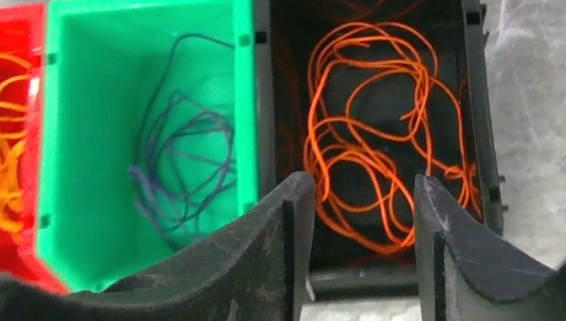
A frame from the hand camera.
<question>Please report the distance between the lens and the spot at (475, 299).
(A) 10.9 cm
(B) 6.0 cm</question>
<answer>B</answer>
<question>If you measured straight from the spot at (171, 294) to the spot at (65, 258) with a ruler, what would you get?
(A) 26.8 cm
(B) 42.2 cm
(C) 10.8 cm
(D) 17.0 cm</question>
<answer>A</answer>
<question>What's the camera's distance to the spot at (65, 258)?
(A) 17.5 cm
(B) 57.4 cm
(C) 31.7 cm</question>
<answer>C</answer>
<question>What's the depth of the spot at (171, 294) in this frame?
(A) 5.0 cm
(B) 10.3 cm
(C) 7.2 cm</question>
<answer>C</answer>
